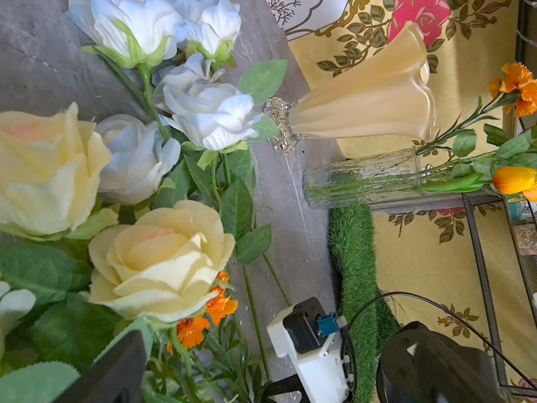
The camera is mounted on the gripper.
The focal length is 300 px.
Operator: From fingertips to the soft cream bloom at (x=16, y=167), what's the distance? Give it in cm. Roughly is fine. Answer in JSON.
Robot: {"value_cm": 12}
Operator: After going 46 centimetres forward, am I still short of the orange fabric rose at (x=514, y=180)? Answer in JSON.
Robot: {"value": false}
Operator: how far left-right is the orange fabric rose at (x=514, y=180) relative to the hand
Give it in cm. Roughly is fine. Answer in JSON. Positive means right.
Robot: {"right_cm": 30}
